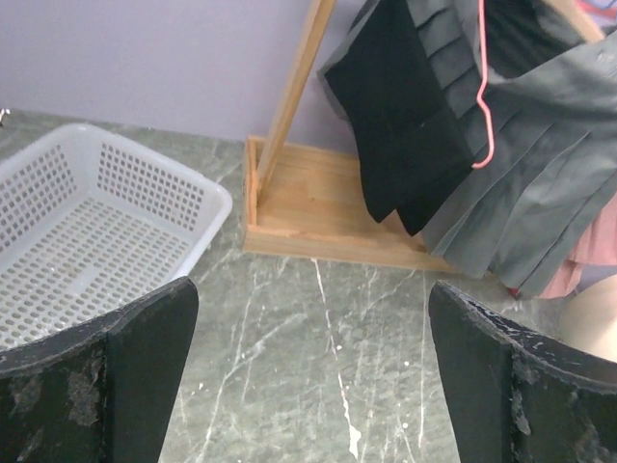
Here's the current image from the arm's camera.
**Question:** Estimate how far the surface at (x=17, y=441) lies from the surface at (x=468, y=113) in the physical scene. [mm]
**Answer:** 608mm.

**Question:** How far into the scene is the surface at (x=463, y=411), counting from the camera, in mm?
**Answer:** 108mm.

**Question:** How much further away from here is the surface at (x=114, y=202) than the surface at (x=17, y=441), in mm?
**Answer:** 593mm.

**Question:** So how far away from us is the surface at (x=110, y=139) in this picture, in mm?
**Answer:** 611mm.

